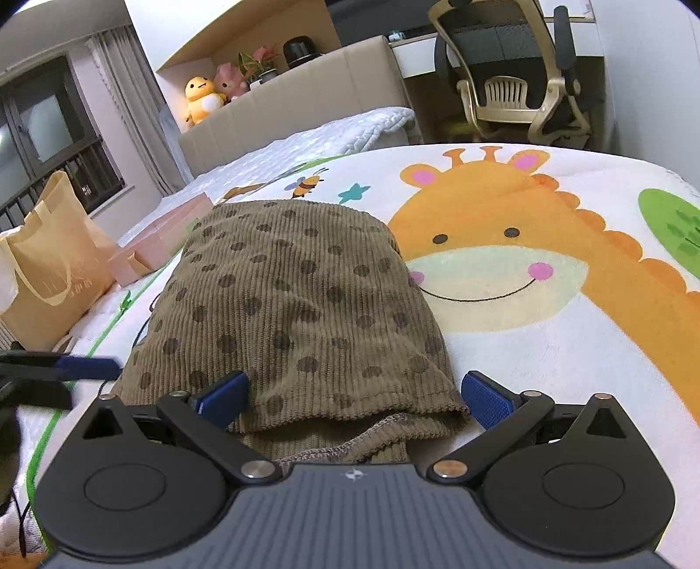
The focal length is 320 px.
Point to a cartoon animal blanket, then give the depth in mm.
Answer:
(547, 349), 146 mm

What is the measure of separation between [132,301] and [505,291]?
1.471 ft

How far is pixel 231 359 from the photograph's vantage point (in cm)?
14.6

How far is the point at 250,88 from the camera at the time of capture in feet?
5.261

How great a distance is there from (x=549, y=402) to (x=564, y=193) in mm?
248

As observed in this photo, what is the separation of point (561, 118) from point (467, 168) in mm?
820

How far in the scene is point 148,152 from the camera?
212.6 centimetres

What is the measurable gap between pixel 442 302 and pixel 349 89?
52.37 inches

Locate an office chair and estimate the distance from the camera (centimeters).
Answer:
(516, 75), 86.8 centimeters

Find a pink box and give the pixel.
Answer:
[162, 240]

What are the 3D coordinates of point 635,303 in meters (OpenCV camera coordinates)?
(0.162, 0.004, 0.137)

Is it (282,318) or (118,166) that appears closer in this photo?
(282,318)

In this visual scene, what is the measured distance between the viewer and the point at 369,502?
4.8 centimetres

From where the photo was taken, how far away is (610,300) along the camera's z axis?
148 mm

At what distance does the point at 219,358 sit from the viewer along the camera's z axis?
0.464 ft

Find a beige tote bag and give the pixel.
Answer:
[53, 267]

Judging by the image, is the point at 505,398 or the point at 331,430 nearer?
the point at 505,398

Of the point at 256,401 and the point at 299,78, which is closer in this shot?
the point at 256,401

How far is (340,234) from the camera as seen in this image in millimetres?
204

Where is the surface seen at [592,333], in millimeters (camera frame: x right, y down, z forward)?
(126, 19, 140)

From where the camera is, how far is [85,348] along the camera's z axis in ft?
1.332
